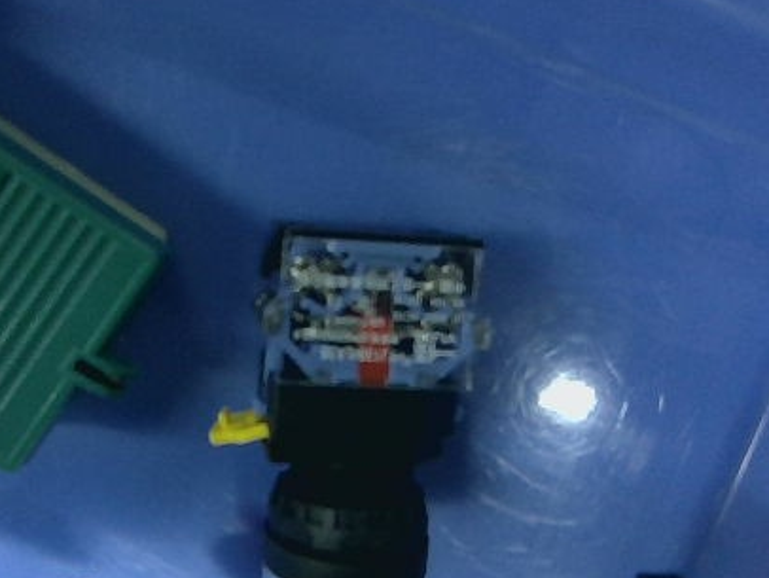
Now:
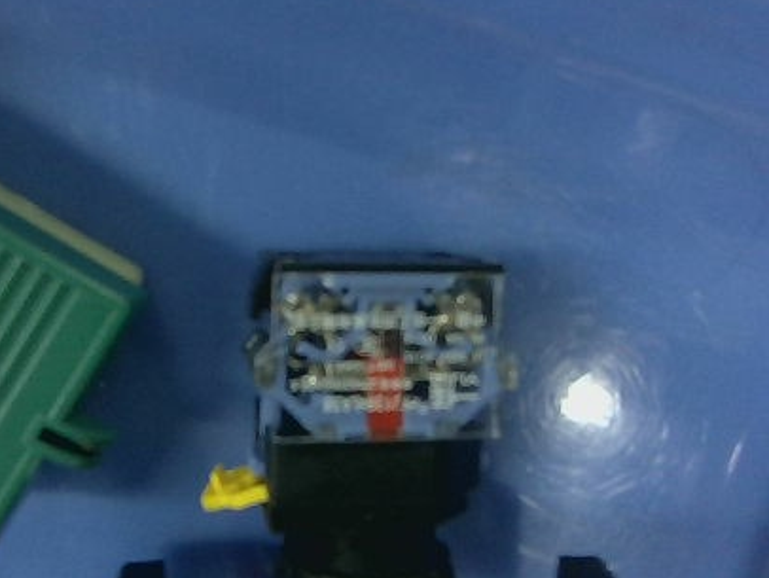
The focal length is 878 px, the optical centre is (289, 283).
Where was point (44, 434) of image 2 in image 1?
[79, 365]
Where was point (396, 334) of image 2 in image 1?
[387, 296]
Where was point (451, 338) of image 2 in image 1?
[435, 302]
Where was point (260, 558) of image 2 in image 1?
[257, 493]
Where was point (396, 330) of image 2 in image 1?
[388, 292]
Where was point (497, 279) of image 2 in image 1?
[477, 253]
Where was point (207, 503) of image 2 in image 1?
[214, 437]
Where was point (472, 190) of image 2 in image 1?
[464, 176]
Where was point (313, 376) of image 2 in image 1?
[313, 328]
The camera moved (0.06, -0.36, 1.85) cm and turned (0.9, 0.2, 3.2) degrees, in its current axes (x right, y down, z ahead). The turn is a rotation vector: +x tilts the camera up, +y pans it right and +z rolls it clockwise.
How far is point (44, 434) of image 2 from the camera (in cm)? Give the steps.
Match in image 1: (79, 365)
Lens distortion: small
Corrected for the turn = (79, 365) rotated by (-0.9, -0.2, -3.2) degrees = (81, 391)
Parallax in y = 391 - 434 = -43 px
Pixels from centre = 391 - 283 = 108 px
Depth = (focal length · move down - pixels from centre · move ahead) / parallax = (878 · (-0.36) - 108 · 1.85) / (-43) = (-316.08 - 199.8) / (-43) = -515.88 / (-43) = 12.0 cm
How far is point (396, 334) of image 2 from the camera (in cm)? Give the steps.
Match in image 1: (387, 296)
Lens distortion: small
Corrected for the turn = (387, 296) rotated by (-0.9, -0.2, -3.2) degrees = (385, 304)
Parallax in y = 304 - 334 = -30 px
Pixels from centre = 304 - 283 = 21 px
Depth = (focal length · move down - pixels from centre · move ahead) / parallax = (878 · (-0.36) - 21 · 1.85) / (-30) = (-316.08 - 38.85) / (-30) = -354.93 / (-30) = 11.8 cm
